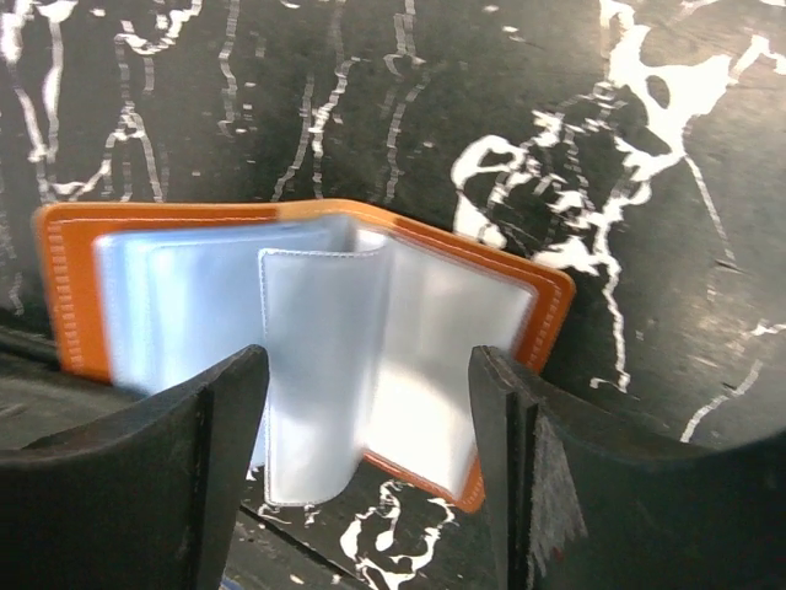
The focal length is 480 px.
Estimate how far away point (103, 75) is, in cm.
19.5
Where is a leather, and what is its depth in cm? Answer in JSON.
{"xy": [69, 226], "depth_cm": 11.6}
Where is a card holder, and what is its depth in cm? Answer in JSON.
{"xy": [455, 294], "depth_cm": 15.6}
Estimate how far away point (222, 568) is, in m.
0.10
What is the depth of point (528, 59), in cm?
13.4
